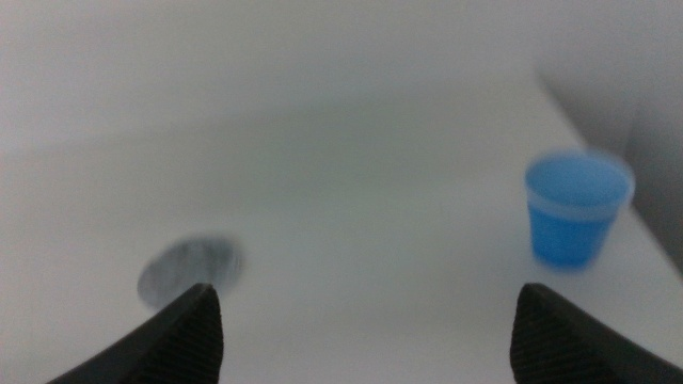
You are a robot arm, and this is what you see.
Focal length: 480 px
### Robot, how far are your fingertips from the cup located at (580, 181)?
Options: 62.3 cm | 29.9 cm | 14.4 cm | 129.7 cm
29.9 cm

